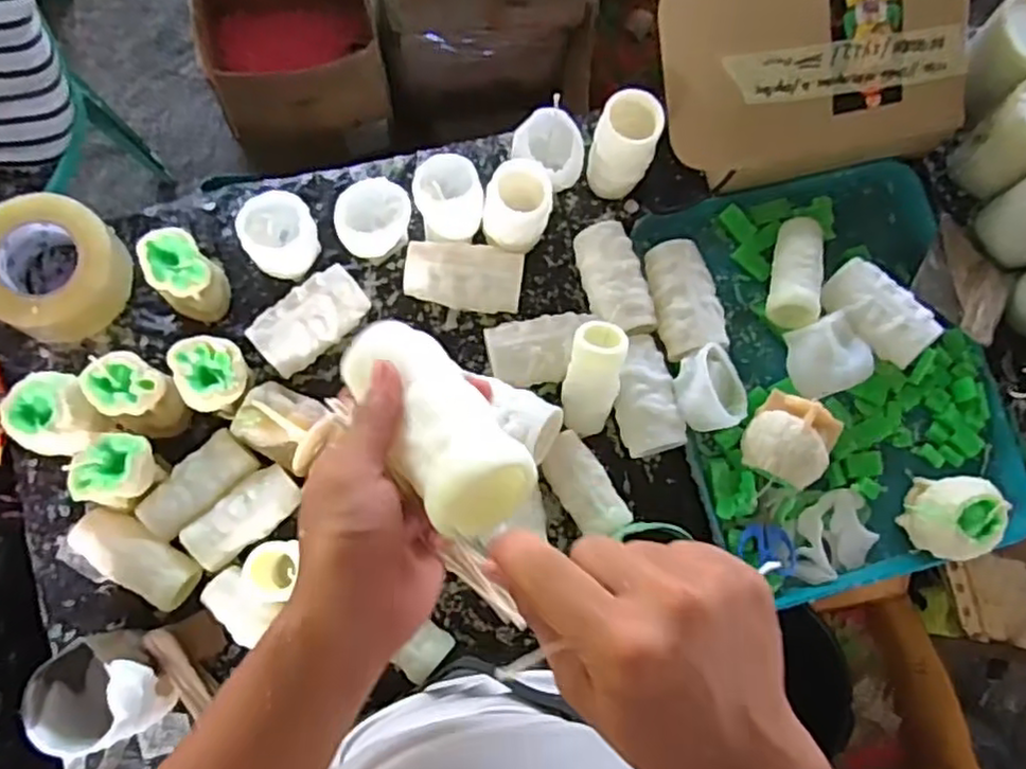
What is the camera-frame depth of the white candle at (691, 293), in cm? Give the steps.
Edges: (667, 240), (697, 351)
True size parallel to the image plane: about 12.0 cm
Apparent size = sqrt((697 - 667)^2 + (351 - 240)^2) = 115 px
Focal length: about 710 px
Distance from the camera = focal length * true size / apparent size = 710 * 12.0 / 115 = 74.1 cm
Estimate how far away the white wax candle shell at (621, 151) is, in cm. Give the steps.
Edges: (644, 90), (605, 200)
True size parallel to the image plane: about 12.0 cm
Apparent size = sqrt((644 - 605)^2 + (200 - 90)^2) = 117 px
Distance from the camera = focal length * true size / apparent size = 710 * 12.0 / 117 = 72.8 cm
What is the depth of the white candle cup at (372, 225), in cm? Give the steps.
Edges: (373, 177), (373, 263)
True size parallel to the image plane: about 8.8 cm
Apparent size = 263 - 177 = 86 px
Distance from the camera = focal length * true size / apparent size = 710 * 8.8 / 86 = 72.7 cm
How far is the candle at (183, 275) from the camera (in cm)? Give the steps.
Edges: (145, 234), (224, 316)
True size parallel to the image plane: about 11.3 cm
Apparent size = sqrt((224 - 145)^2 + (316 - 234)^2) = 114 px
Distance from the camera = focal length * true size / apparent size = 710 * 11.3 / 114 = 70.4 cm
